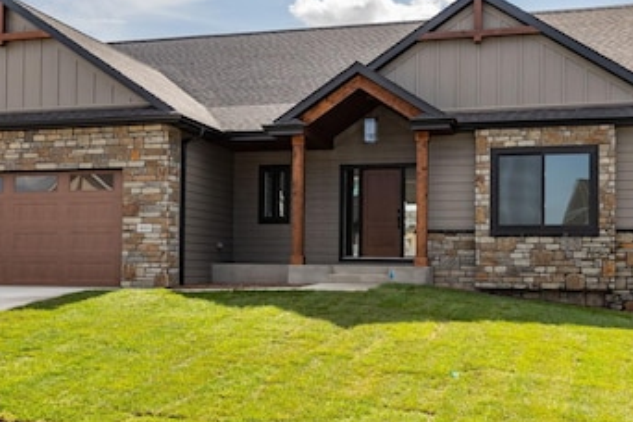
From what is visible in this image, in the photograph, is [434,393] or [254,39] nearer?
[434,393]

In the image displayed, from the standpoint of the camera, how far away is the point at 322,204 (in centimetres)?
1859

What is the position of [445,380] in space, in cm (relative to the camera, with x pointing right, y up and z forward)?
(119, -157, 926)

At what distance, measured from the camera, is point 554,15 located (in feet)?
66.9

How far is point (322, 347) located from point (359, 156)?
843cm

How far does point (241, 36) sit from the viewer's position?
22.8m

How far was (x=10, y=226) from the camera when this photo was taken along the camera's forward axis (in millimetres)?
17591

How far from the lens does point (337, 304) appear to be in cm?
1312

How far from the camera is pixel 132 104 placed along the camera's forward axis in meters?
17.1

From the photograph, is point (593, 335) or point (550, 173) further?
point (550, 173)

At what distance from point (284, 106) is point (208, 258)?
11.5ft

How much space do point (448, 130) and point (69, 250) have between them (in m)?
7.10

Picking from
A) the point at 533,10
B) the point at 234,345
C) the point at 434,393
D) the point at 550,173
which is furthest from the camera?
the point at 533,10

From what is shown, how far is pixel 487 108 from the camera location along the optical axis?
1717cm

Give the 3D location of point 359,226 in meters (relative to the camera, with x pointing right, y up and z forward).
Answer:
(0.86, -0.31, 19.56)

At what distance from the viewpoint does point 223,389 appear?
348 inches

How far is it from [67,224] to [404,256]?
6849 millimetres

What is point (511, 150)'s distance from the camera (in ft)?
55.2

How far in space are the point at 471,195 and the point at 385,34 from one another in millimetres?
5903

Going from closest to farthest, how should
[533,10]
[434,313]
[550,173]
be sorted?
[434,313]
[550,173]
[533,10]

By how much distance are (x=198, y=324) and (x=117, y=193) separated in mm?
6049

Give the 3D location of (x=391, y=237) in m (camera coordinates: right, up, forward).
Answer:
(1.49, -0.53, 19.66)

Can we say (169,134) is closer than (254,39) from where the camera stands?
Yes
